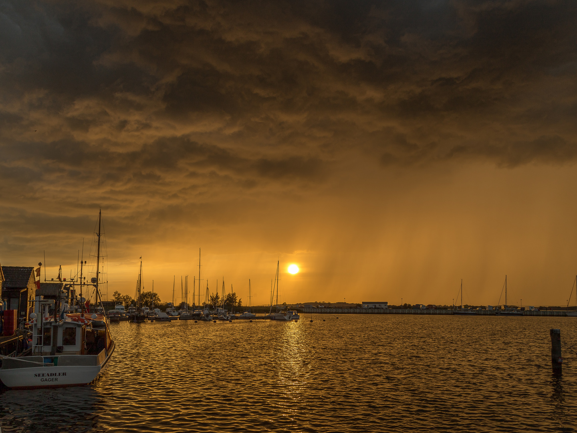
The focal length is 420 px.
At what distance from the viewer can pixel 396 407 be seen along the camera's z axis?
2821 centimetres

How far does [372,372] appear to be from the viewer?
4190 centimetres

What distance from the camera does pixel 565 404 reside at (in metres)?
28.9

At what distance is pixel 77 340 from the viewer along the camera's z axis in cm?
3328

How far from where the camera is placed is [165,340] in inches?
3009

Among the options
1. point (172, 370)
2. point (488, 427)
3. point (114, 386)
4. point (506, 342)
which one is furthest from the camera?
point (506, 342)

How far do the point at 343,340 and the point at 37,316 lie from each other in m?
57.1

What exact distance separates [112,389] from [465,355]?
142ft

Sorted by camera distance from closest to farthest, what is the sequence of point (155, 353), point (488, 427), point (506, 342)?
point (488, 427) → point (155, 353) → point (506, 342)

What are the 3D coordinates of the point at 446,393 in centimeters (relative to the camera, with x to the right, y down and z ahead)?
(1217, 1364, 3221)

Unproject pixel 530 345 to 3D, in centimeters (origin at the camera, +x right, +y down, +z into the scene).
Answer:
(4027, 2140, 6923)

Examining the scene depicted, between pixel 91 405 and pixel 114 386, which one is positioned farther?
pixel 114 386

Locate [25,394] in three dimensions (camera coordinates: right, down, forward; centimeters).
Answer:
(-1869, 1267, 3053)

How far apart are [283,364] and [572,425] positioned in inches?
1181

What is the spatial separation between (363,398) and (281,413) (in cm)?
695

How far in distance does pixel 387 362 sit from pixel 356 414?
2403cm

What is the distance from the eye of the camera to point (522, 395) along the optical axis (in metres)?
31.7

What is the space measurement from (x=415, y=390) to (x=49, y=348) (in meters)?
28.6

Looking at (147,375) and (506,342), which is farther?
(506,342)

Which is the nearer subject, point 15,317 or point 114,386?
point 114,386

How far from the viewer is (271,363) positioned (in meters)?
48.9

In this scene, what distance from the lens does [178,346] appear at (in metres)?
66.9

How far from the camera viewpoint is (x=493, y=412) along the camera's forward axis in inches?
1054
